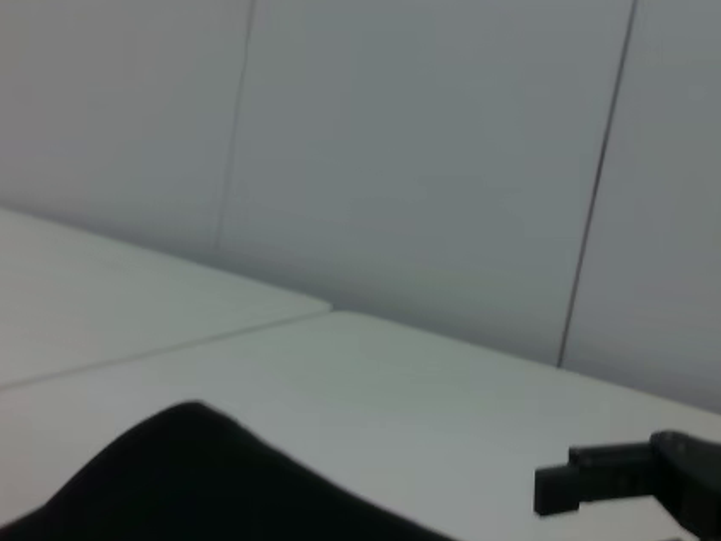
<question>Depth to pixel x=111, y=161, please.</question>
<answer>1.103 meters</answer>
<question>Depth to pixel x=89, y=444, please.</question>
<answer>0.549 meters</answer>
<question>Depth to pixel x=187, y=190, please.</question>
<answer>1.075 meters</answer>
<question>Depth to pixel x=199, y=236, please.</question>
<answer>1.075 meters</answer>
